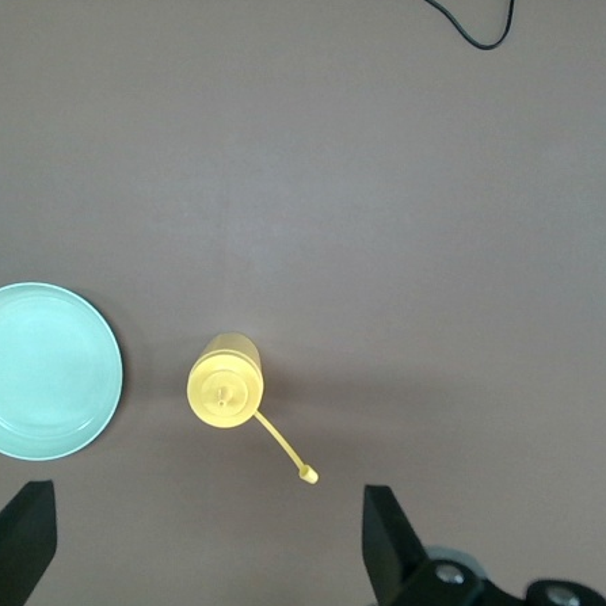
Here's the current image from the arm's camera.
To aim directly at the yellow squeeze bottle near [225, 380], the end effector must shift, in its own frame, down.
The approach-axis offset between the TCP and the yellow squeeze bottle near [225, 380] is 25.8 cm.
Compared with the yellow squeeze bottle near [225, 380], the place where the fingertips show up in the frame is lower.
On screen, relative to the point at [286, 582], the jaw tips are higher.
